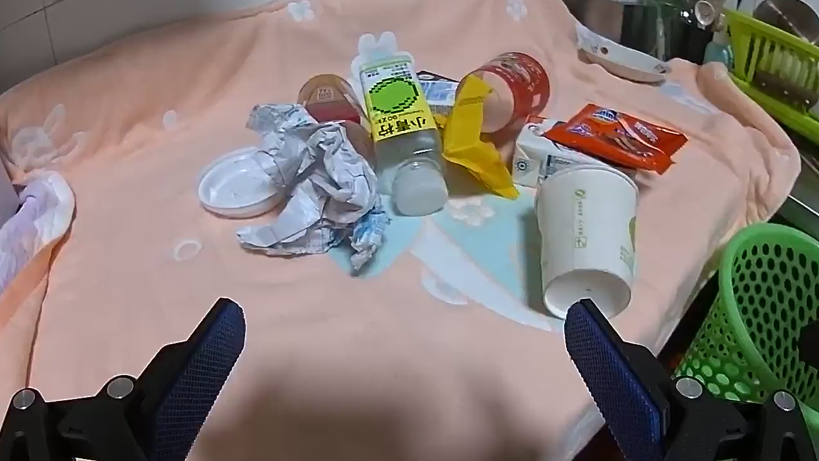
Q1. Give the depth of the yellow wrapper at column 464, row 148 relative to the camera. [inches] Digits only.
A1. 11.0

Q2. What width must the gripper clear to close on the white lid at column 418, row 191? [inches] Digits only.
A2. 1.6

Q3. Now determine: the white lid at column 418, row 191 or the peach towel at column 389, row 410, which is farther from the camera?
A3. white lid

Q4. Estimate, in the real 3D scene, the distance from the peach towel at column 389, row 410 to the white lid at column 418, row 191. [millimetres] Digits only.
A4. 159

